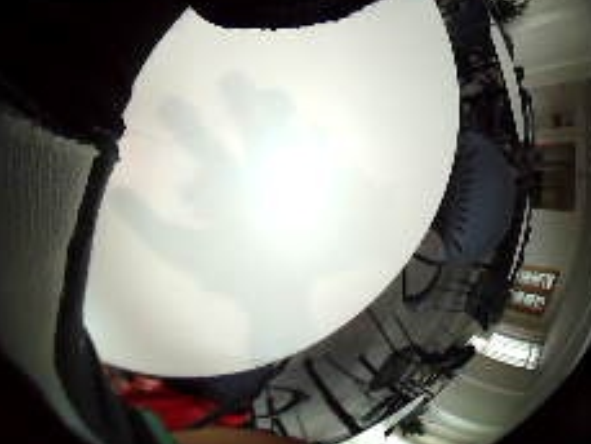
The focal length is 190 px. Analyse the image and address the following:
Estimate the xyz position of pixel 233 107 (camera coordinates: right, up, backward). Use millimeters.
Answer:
(-54, 97, -143)

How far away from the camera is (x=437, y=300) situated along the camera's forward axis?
243.7 cm

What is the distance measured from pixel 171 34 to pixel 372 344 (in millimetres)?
2532

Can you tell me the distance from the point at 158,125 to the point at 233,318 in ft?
0.647

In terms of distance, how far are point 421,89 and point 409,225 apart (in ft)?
0.697

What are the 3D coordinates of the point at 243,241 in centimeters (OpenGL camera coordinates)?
(-4.7, -1.9, -17.9)

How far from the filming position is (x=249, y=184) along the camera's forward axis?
6.65 inches

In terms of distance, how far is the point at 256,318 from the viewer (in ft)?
0.659

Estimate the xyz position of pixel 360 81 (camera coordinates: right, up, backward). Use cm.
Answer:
(7.8, 15.6, -17.9)

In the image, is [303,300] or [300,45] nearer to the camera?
[300,45]

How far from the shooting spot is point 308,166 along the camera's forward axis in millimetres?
186

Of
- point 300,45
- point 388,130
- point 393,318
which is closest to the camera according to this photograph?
point 300,45

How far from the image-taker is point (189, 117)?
131 millimetres

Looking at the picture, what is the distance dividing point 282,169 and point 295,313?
161 millimetres

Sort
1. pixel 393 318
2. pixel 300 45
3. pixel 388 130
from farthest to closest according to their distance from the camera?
pixel 393 318 → pixel 388 130 → pixel 300 45

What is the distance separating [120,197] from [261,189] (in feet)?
0.424

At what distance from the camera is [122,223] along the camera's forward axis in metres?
0.135

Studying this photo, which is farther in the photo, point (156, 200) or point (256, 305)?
point (256, 305)

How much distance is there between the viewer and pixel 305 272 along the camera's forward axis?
0.695ft

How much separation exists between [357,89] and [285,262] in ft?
0.676

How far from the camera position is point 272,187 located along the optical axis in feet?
0.582

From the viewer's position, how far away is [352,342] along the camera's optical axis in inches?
69.74
